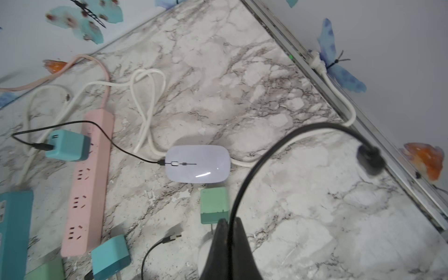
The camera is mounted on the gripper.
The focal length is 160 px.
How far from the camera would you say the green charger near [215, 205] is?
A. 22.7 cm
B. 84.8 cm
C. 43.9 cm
A
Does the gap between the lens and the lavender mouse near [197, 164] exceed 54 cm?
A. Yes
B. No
B
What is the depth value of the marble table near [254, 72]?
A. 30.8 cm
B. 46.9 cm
A
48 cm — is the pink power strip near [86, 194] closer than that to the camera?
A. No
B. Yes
B
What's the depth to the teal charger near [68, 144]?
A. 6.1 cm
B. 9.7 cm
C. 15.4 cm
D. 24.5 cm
D
